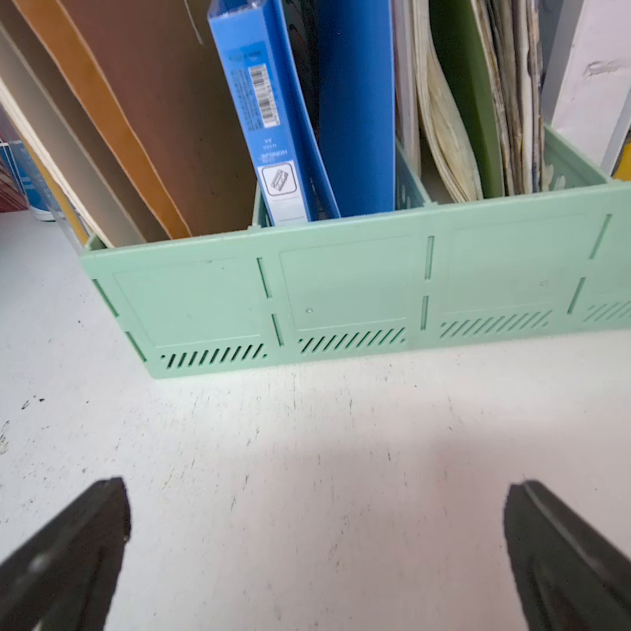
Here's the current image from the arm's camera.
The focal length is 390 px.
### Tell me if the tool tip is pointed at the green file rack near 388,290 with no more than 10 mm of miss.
no

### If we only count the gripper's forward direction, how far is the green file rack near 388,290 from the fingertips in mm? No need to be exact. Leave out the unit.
116

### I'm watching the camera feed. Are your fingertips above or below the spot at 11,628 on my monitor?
above

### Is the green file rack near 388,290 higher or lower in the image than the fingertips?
higher

